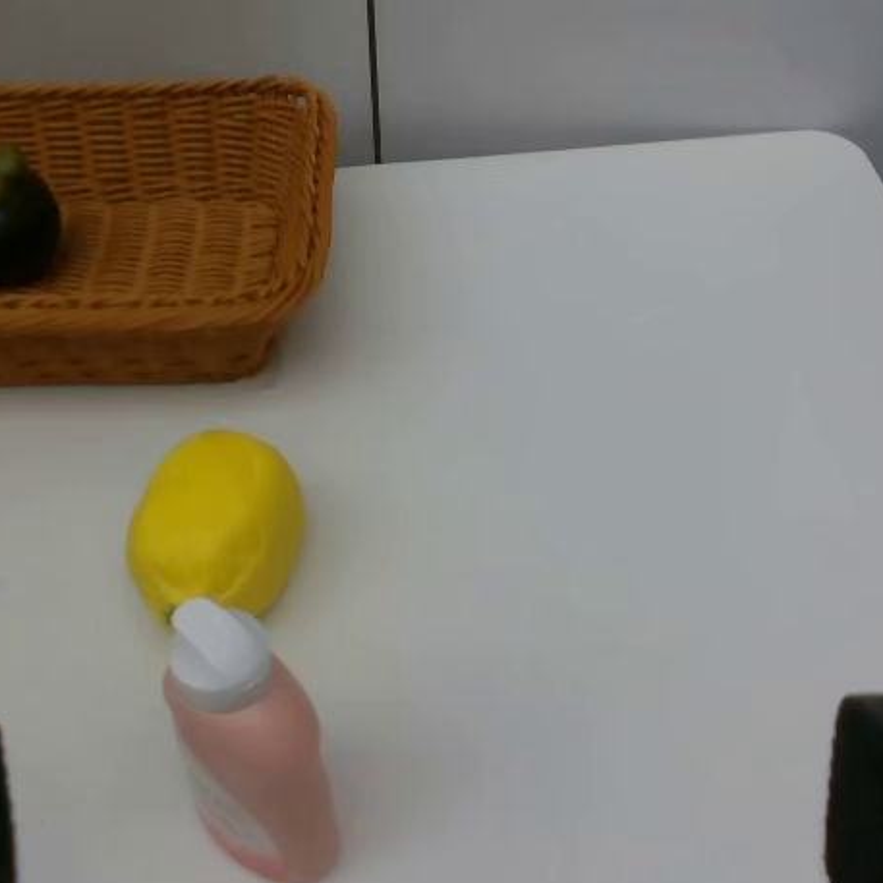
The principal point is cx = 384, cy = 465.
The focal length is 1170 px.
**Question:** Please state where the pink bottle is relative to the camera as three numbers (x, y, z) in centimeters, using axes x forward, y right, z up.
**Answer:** (33.0, -3.9, -7.0)

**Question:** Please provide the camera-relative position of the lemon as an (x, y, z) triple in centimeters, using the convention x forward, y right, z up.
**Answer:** (43.5, -6.3, -2.4)

